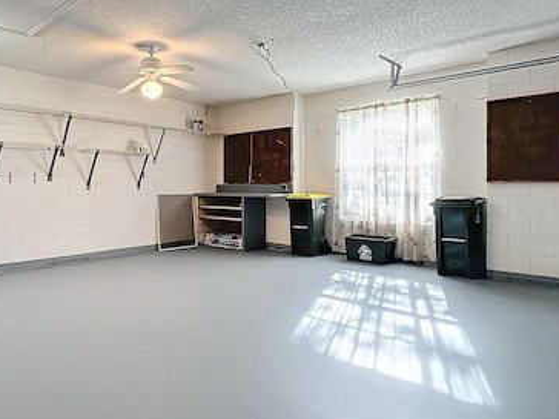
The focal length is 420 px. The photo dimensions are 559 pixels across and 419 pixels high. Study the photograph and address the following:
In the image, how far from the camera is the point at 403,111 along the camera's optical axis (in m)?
5.95

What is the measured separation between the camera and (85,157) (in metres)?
5.80

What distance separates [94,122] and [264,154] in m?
2.81

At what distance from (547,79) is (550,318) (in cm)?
258

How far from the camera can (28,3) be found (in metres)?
3.04

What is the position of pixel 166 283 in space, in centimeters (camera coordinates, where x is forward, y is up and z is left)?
(460, -80, 127)

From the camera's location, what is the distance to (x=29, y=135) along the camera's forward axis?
204 inches

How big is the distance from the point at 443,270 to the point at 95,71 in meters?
4.93

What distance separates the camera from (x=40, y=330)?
9.84ft

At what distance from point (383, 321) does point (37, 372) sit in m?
2.46

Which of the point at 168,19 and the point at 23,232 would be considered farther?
the point at 23,232

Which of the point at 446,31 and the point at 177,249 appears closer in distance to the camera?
the point at 446,31

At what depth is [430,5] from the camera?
11.7ft

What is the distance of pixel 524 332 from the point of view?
3303mm

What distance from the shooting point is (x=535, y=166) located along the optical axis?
190 inches

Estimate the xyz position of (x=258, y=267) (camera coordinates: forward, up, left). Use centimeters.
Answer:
(560, -75, 31)

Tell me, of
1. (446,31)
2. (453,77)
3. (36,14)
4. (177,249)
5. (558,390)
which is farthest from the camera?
(177,249)

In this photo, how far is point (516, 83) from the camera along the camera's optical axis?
4.93 meters

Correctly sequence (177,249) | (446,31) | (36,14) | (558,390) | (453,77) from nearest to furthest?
(558,390) < (36,14) < (446,31) < (453,77) < (177,249)

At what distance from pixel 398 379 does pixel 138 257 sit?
4.74m

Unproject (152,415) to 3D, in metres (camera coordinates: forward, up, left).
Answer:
(1.96, -0.94, 0.60)

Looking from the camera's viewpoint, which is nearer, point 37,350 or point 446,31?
point 37,350

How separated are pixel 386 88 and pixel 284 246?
116 inches
